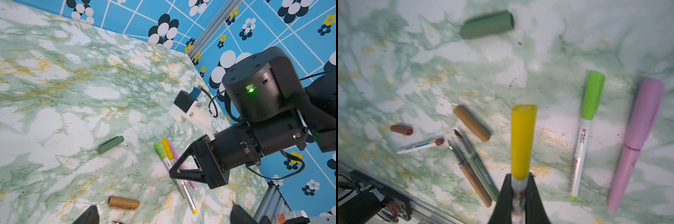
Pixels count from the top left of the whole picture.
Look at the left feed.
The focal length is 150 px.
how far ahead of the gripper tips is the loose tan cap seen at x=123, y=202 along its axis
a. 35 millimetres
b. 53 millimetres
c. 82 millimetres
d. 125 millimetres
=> d
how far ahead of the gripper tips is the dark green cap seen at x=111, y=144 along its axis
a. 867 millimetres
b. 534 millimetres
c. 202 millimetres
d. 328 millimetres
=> c
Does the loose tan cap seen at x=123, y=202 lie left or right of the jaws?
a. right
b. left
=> b
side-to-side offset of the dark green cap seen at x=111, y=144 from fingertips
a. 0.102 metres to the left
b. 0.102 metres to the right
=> a
